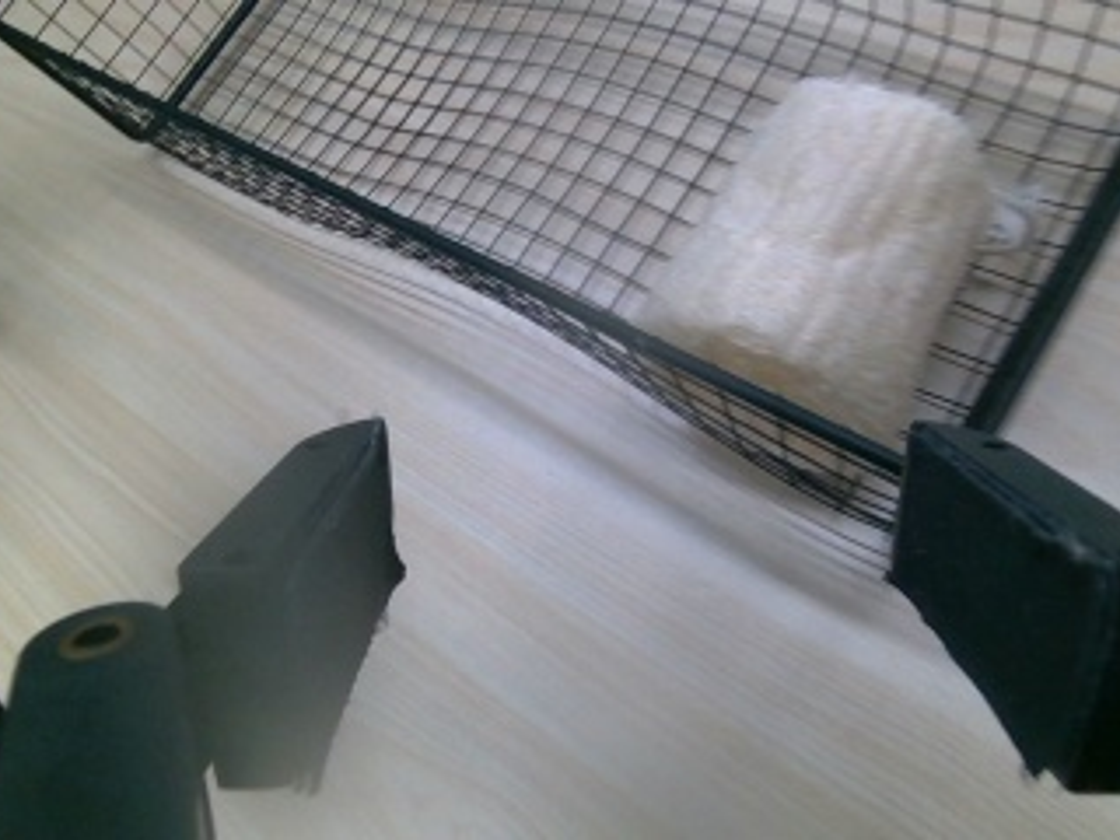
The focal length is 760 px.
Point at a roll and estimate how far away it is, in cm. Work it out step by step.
Location: (841, 246)
Opposite edges: (724, 186), (955, 296)
Apparent size = √((955 − 724)² + (296 − 186)²) = 256 px
True size ≈ 5.8 cm
Distance = focal length × true size / apparent size = 760 × 5.8 / 256 = 17.2 cm
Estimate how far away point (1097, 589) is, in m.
0.065
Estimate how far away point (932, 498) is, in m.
0.089
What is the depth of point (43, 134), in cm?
38.8
